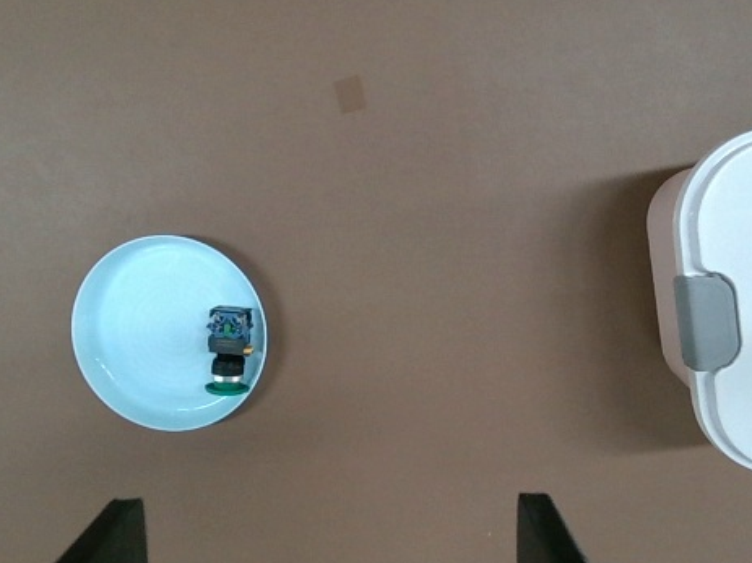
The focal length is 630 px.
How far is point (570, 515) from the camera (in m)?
0.59
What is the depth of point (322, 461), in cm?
60.1
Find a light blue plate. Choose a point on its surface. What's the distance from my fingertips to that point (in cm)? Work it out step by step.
Where the fingertips would meet: at (335, 507), depth ≈ 16.4 cm
Light blue plate: at (145, 299), depth ≈ 59.2 cm
Forward = object depth - fingertip depth = 59.2 - 16.4 = 42.8 cm
Right of the fingertips ≈ -20.6 cm
Down from the fingertips ≈ -3.5 cm
Straight-line distance = √(forward² + right² + down²) = √(42.8² + (-20.6)² + (-3.5)²) = 47.6 cm
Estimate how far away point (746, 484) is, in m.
0.58
